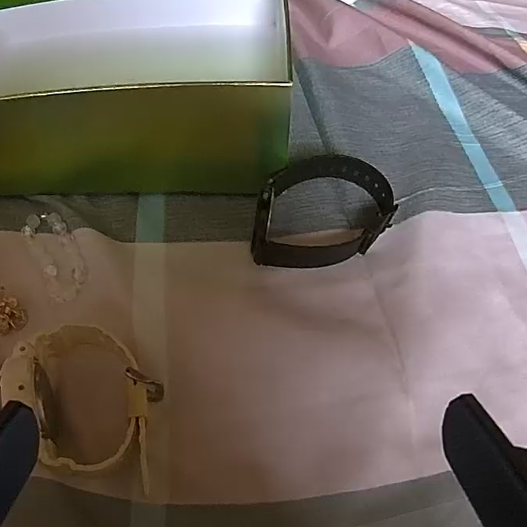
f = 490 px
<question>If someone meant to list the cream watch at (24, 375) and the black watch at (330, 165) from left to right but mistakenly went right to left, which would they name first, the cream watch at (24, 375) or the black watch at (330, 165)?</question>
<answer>the black watch</answer>
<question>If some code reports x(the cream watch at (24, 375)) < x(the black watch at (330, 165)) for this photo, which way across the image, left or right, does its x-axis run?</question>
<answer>right</answer>
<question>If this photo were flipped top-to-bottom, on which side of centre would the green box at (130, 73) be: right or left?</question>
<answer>left</answer>
